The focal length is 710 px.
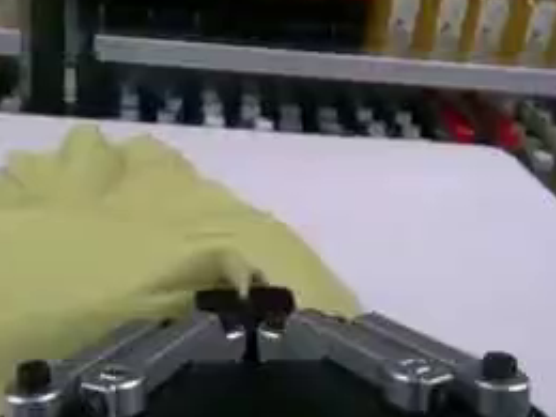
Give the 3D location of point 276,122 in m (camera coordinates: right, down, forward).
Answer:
(-0.004, -0.154, 1.270)

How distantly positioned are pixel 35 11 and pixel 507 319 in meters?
0.78

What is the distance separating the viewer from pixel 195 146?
589 mm

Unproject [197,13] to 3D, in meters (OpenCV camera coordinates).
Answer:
(-0.127, -0.305, 1.089)

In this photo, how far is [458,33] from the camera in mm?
1128

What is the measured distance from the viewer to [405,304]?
0.43 m

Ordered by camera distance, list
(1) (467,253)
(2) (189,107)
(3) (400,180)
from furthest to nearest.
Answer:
(2) (189,107) → (3) (400,180) → (1) (467,253)

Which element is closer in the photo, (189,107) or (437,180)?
(437,180)

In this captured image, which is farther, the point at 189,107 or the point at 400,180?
the point at 189,107

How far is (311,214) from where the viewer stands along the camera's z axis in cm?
51.4

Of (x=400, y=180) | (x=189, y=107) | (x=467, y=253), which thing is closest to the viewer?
(x=467, y=253)

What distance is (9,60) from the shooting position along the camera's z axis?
1.24 m

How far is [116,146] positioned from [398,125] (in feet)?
2.76

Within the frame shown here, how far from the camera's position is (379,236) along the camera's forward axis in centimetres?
50.0

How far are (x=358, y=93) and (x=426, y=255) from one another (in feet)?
3.00

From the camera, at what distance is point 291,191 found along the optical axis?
1.775 ft

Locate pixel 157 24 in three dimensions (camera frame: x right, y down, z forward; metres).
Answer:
(-0.191, -0.289, 1.086)

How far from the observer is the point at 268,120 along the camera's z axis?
116.2 centimetres

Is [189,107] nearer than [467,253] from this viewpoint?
No

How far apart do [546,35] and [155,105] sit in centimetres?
66.5

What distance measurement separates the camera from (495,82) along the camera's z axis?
114.2 centimetres

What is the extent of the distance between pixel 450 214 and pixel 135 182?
23.6cm

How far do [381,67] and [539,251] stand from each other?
651 mm
